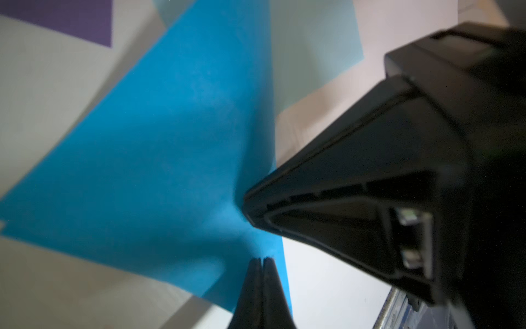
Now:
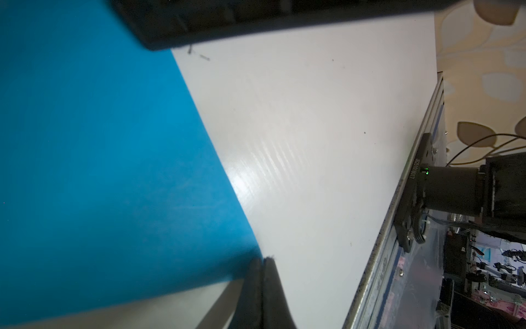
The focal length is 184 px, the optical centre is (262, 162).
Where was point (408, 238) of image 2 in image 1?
[418, 298]
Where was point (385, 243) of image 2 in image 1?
[395, 300]
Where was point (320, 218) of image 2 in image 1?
[343, 277]
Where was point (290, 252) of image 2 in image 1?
[318, 304]
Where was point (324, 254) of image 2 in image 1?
[343, 306]
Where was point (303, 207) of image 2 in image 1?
[332, 268]
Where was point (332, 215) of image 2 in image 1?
[352, 274]
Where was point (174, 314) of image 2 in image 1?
out of view
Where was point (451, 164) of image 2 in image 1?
hidden
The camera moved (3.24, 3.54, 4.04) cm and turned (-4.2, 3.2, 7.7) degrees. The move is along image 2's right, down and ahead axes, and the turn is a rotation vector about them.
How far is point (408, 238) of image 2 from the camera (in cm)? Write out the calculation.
Match in image 1: (418, 298)
Lens distortion: small, but non-square pixels can throw off triangulation
Estimated depth: about 25.2 cm
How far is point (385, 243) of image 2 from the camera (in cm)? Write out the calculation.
Match in image 1: (395, 300)
Lens distortion: small, but non-square pixels can throw off triangulation
Estimated depth: about 22.3 cm
